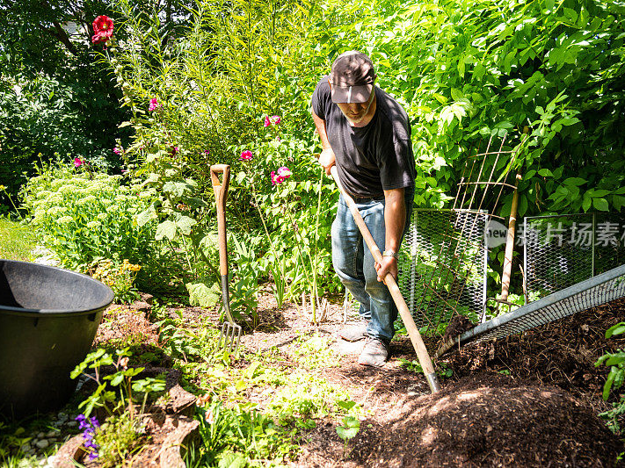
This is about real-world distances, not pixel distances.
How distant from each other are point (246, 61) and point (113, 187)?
1.78 m

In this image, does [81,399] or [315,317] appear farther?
[315,317]

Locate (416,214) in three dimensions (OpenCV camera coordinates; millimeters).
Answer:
(750, -139, 2938)

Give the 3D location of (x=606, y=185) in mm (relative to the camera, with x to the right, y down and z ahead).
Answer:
(1708, -281, 2329)

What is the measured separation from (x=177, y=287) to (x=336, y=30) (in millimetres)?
2528

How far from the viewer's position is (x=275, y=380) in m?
2.37

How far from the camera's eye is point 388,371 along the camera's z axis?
250cm

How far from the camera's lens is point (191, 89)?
14.3ft

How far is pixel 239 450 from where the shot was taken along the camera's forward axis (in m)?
1.77

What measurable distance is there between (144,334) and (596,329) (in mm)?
2537

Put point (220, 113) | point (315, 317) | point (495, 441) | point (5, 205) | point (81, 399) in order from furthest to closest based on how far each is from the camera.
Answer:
point (5, 205) > point (220, 113) > point (315, 317) > point (81, 399) > point (495, 441)

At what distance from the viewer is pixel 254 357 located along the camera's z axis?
8.64 feet

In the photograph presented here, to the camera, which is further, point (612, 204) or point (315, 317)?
point (315, 317)

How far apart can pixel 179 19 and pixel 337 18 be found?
671 cm

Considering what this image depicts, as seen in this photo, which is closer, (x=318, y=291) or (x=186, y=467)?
(x=186, y=467)

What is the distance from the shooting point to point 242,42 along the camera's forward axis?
3.66 meters

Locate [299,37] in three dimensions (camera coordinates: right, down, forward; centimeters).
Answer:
(-11, -173, 361)

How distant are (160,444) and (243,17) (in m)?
3.45

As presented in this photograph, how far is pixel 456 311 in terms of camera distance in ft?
8.60

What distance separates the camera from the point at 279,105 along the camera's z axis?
3663mm

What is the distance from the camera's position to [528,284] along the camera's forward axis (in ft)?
9.17

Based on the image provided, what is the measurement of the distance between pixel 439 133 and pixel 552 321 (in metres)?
1.27

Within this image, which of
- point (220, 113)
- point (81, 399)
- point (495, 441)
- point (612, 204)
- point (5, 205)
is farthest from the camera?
point (5, 205)
